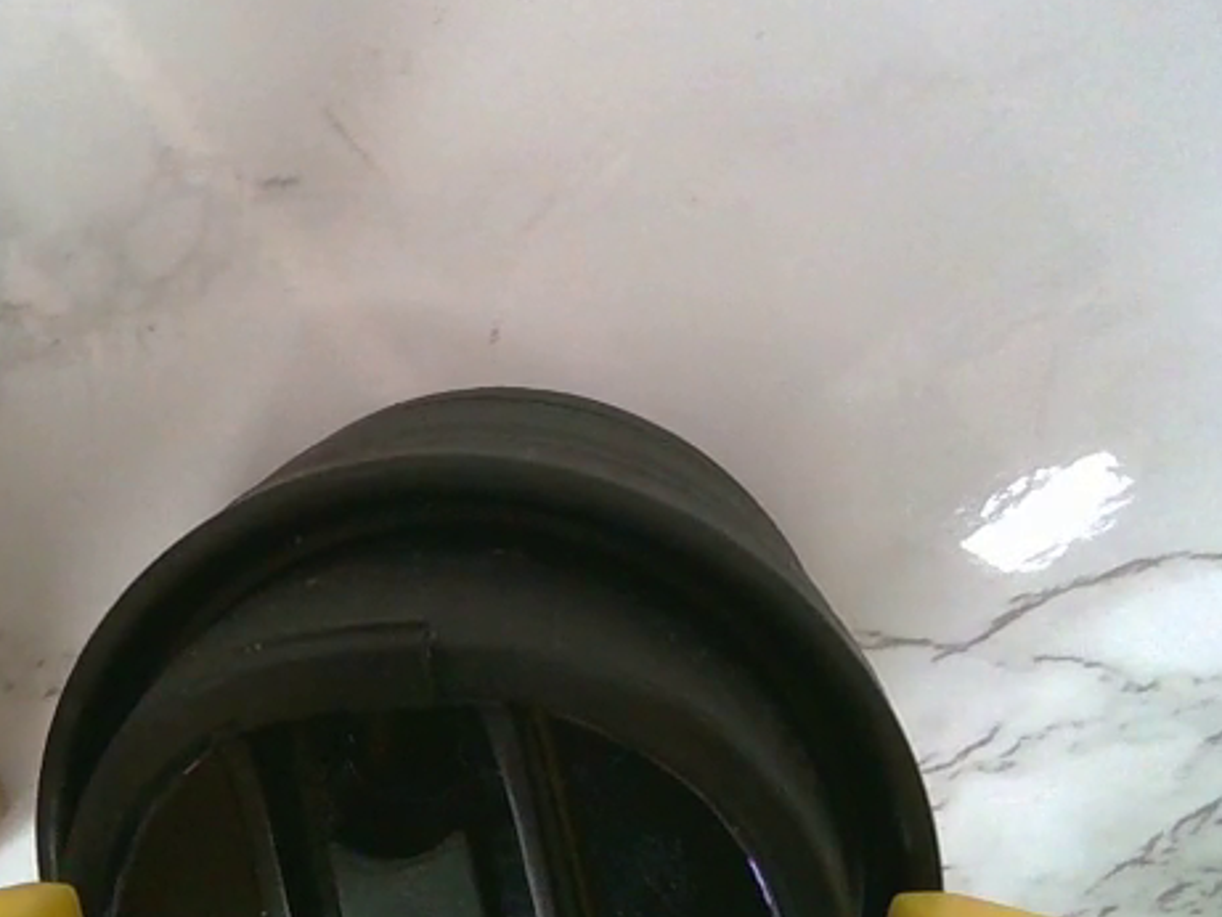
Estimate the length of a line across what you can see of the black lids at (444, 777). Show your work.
True size: about 8.5 cm
Edge pixels: (41, 777), (918, 777)
Size in the image = 918 - 41 = 877 px
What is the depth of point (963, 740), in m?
0.138
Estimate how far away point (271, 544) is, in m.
0.100
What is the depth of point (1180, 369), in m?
0.123
